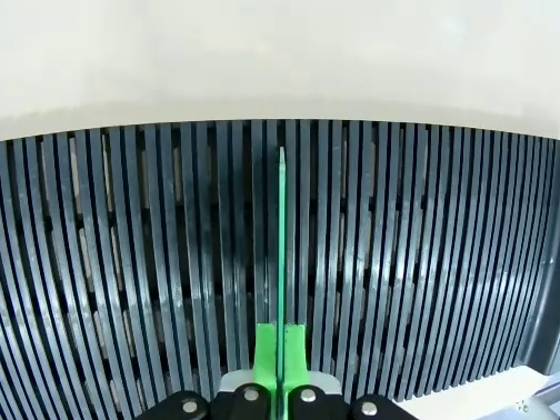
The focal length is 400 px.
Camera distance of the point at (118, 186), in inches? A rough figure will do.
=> The camera is 7 inches from the point at (118, 186).
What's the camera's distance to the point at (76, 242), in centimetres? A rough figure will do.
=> It's roughly 17 centimetres from the lens.
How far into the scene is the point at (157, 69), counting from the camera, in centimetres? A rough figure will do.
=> It's 18 centimetres away.
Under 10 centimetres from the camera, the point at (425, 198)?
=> no
